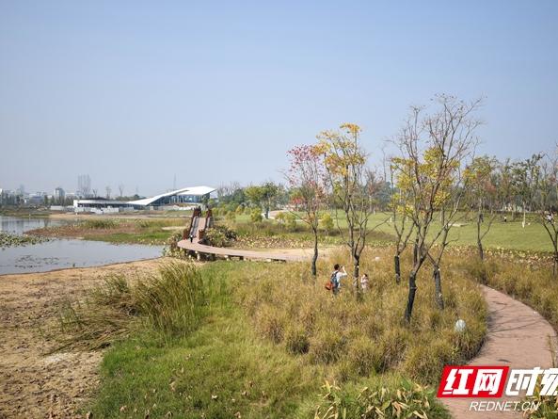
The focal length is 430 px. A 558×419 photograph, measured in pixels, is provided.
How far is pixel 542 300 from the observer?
10.6 meters

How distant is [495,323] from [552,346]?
1868mm

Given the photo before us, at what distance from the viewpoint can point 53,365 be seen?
8.51 meters

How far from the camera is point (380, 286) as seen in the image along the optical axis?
11828 millimetres

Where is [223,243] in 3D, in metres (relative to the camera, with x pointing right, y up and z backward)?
(-3.50, -2.15, -27.33)

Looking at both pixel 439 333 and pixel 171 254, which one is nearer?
pixel 439 333

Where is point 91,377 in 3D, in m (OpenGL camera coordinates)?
(-3.42, -3.07, -7.95)

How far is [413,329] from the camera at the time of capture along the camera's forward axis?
8.43m

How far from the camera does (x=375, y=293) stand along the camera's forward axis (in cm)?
1094

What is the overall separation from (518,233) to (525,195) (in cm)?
390

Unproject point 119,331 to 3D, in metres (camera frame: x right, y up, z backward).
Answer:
(-3.62, -2.77, -9.82)

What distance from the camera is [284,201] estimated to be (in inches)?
2945

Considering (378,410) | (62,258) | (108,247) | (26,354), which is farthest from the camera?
(108,247)

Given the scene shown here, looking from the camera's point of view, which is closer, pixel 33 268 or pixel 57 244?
pixel 33 268

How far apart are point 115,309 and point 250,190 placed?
4422cm

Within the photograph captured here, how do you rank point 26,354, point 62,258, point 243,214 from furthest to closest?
point 243,214
point 62,258
point 26,354

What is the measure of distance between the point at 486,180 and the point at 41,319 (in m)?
17.6

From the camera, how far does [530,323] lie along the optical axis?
9313 millimetres

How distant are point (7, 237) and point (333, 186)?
33011 mm

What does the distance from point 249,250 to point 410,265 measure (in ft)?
38.6

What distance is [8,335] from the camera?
406 inches

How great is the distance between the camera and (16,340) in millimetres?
9977

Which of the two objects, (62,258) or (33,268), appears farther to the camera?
(62,258)
